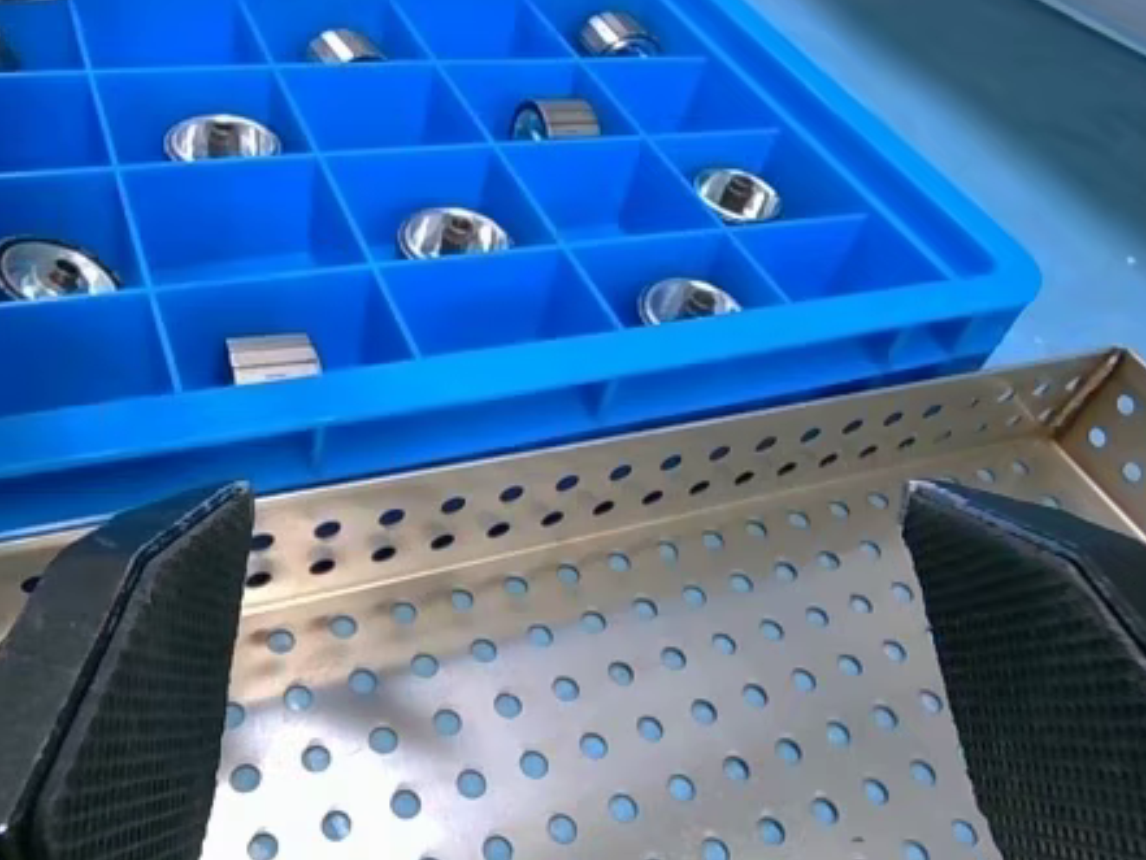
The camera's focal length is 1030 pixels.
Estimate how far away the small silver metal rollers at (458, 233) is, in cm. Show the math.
True span ≈ 3.1 cm
Edge pixels: (398, 233), (505, 233)
Span in the image = 505 - 398 = 107 px
Depth = focal length · true span / span in the image = 1030 · 3.1 / 107 = 29.8 cm
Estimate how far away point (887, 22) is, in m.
0.566
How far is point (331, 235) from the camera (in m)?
0.293
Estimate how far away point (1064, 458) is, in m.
0.324
